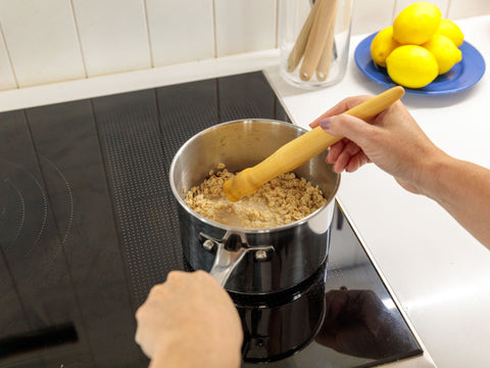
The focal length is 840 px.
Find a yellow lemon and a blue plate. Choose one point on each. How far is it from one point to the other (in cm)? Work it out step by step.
Yellow lemon: pixel (411, 65), depth ≈ 118.9 cm
Blue plate: pixel (440, 83), depth ≈ 123.6 cm
Gap in the image plane ≈ 5.5 cm
Depth gap = 123.6 − 118.9 = 4.7 cm
Straight-line distance = √(gap in the image plane² + depth gap²) = √(5.5² + 4.7²) = 7.2 cm
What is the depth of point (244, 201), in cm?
104.9
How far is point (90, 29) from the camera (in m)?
1.250
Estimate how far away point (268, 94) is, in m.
1.272
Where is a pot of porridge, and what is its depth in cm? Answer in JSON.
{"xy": [257, 221], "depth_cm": 100.4}
